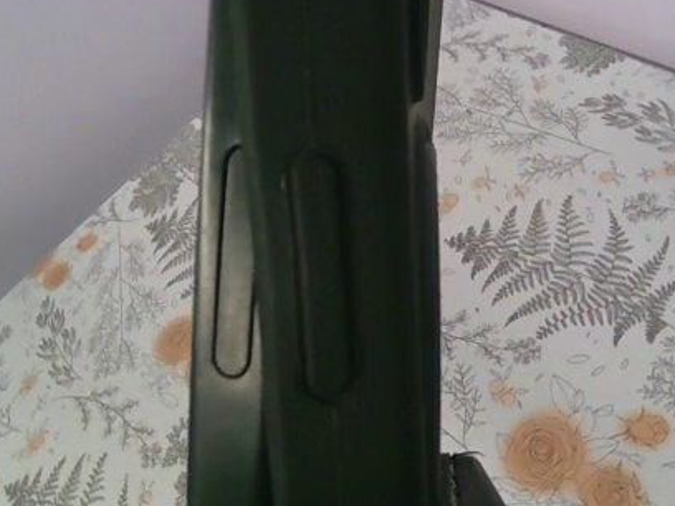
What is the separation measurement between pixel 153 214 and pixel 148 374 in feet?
0.54

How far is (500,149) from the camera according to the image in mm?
510

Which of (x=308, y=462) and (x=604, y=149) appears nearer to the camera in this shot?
(x=308, y=462)

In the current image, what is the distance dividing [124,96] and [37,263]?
19.3 cm

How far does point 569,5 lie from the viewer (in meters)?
0.53

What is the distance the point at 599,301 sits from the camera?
0.41 meters

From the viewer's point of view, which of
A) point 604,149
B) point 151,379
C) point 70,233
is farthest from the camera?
point 70,233

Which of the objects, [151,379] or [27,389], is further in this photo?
[27,389]

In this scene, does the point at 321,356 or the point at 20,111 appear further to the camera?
the point at 20,111

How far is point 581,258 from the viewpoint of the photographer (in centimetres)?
43.2

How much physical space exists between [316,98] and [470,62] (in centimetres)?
55.6

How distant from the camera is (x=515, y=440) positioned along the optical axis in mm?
390

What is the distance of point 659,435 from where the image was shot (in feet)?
1.17

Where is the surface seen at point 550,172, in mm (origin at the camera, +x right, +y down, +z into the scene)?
(147, -55, 478)

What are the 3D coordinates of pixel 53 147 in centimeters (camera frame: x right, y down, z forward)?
(-26.7, -10.0, 70.1)

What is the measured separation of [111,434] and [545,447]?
31.2 cm

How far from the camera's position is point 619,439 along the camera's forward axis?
0.36 meters

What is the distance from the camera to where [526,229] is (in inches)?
18.20

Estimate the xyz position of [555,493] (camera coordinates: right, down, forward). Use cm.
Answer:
(11.5, 12.7, 36.5)

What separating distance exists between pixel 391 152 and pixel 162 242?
59.0cm

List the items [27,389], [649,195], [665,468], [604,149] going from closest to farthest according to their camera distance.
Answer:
[665,468]
[649,195]
[604,149]
[27,389]

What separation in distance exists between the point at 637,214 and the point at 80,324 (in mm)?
446

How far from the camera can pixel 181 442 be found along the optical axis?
0.49 metres
